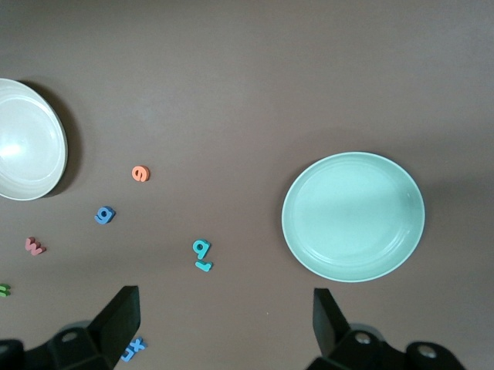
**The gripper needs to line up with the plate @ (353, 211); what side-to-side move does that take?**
To line the gripper up with the plate @ (353, 211), it needs to move 6.7 inches right.

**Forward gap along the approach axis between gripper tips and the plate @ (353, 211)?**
The axial distance from the jaws to the plate @ (353, 211) is 11.1 inches.

